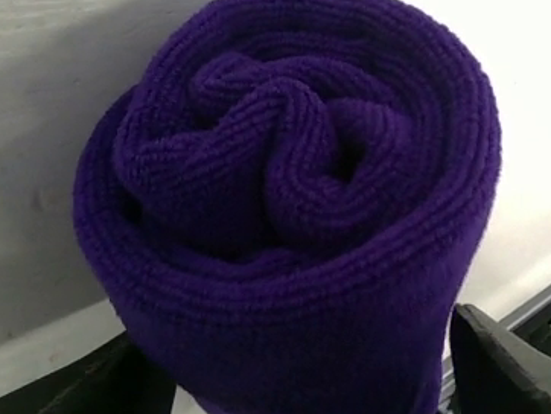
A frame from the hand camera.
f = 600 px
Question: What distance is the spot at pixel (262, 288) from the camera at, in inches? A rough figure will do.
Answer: Roughly 4 inches.

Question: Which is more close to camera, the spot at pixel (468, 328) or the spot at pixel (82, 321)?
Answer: The spot at pixel (468, 328), by the look of it.

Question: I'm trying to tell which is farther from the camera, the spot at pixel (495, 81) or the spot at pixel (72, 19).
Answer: The spot at pixel (495, 81), by depth.

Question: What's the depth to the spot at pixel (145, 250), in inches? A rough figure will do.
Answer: About 4 inches from the camera.

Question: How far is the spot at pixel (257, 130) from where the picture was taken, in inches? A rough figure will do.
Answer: 4 inches or so.

